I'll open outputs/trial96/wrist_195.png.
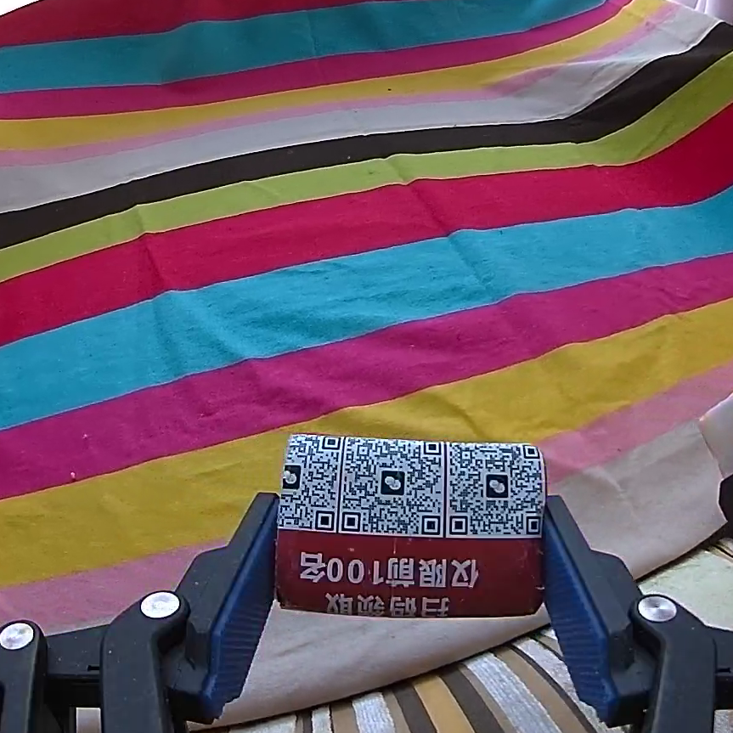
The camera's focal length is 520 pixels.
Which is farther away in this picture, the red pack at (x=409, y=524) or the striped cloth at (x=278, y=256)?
striped cloth
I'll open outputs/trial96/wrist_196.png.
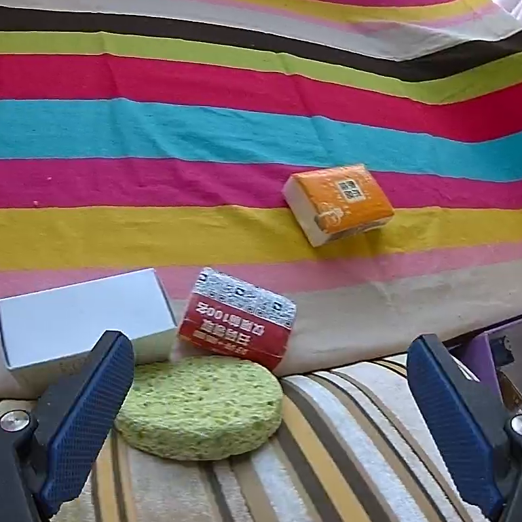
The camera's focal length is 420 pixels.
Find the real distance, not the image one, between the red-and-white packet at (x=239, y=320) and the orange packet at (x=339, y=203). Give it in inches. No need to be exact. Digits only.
5
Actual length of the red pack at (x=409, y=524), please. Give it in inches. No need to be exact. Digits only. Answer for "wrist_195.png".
2
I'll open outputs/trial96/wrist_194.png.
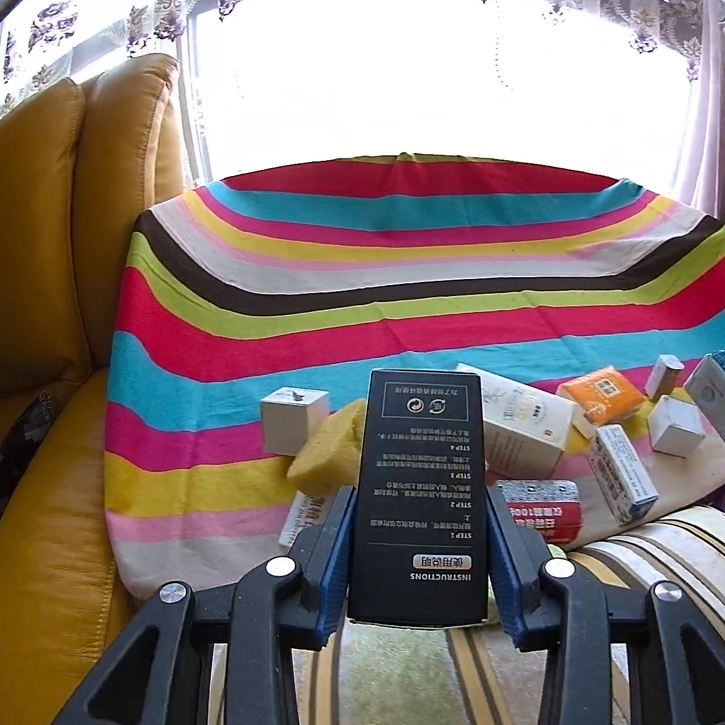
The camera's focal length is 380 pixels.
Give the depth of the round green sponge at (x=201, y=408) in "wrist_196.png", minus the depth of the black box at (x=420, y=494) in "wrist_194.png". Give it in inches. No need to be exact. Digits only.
2
